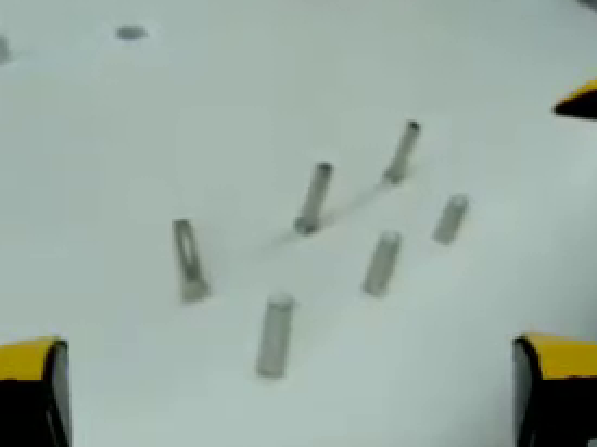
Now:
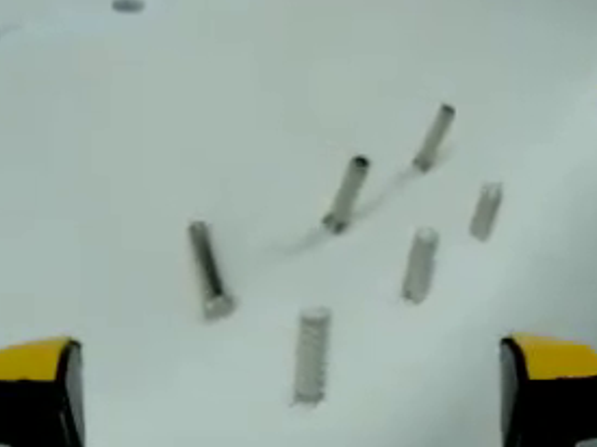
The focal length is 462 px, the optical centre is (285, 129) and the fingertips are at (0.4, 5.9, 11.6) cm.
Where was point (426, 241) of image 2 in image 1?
[390, 243]
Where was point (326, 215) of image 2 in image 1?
[298, 219]
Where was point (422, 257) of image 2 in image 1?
[385, 256]
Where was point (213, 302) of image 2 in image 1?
[191, 287]
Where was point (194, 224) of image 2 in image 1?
[177, 221]
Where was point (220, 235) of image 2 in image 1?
[201, 232]
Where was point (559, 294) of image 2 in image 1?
[522, 294]
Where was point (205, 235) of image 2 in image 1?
[186, 232]
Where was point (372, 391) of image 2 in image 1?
[331, 371]
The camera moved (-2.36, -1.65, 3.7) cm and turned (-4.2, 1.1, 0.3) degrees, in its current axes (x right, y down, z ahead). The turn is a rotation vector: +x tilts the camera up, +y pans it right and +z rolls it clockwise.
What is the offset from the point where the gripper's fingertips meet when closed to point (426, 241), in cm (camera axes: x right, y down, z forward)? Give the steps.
Same point in image 1: (390, 243)
Lens distortion: too large to triangulate
Estimated depth ≈ 28.3 cm
Right of the camera ≈ 9.1 cm
Down from the camera ≈ 7.3 cm
Offset = (right, down, depth) - fingertips = (9.1, 7.3, 28.3) - (0.4, 5.9, 11.6) = (8.7, 1.4, 16.7) cm
Between the fingers? no
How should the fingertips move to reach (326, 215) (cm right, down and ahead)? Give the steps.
Same point in image 1: (298, 219)
Lens distortion: small
Corrected for the turn = (298, 219) rotated by (4.2, -1.1, -0.3) degrees = (289, 184)
Disparity in x = 289 - 326 = -37 px
Pixels from centre = 289 - 285 = 4 px
Depth = (focal length · move right - pixels from centre · move ahead) / disparity = (462 · (-2.36) - 4 · 3.7) / (-37) = (-1090.32 - 14.8) / (-37) = -1105.12 / (-37) = 29.9 cm
Right of the camera = (x - centre x) · depth / focal length = (326 - 285) · 29.9 / 462 = 2.7 cm
Down from the camera = (y - centre y) · depth / focal length = (215 - 129) · 29.9 / 462 = 5.6 cm
Offset = (right, down, depth) - fingertips = (2.7, 5.6, 29.9) - (0.4, 5.9, 11.6) = (2.3, -0.3, 18.3) cm
Between the fingers? no
